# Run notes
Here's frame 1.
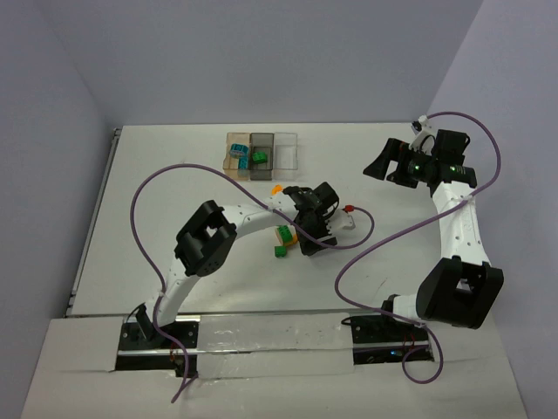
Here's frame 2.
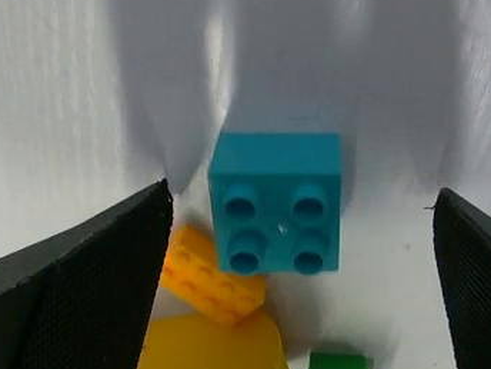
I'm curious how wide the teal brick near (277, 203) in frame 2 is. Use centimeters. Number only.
3.1
